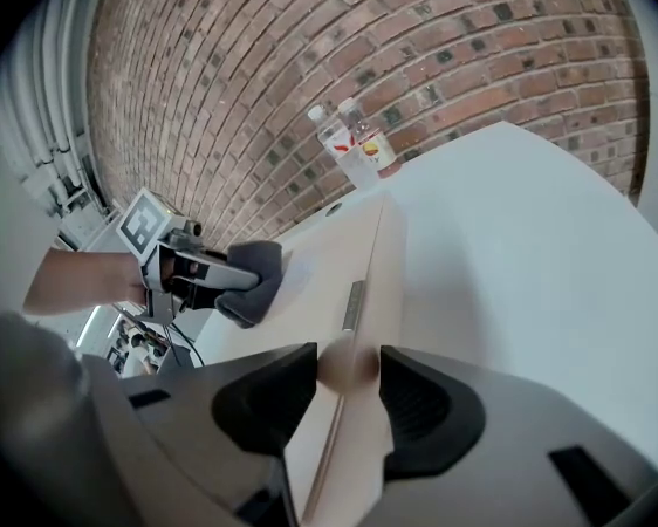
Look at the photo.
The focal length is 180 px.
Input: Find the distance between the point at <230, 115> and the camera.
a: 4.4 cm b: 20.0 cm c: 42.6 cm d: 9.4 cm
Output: c
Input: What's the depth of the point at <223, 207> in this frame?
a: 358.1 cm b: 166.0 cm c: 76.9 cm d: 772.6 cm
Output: c
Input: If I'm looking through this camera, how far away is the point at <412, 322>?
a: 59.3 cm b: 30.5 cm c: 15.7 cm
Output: c
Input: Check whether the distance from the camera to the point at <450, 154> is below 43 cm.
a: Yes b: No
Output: a
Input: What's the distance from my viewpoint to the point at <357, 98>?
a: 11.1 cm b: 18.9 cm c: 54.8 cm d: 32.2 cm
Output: d
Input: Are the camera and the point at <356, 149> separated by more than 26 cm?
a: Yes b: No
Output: a
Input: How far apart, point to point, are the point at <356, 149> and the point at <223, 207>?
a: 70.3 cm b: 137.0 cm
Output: a
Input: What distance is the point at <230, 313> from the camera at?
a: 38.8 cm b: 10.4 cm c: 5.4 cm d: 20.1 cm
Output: d
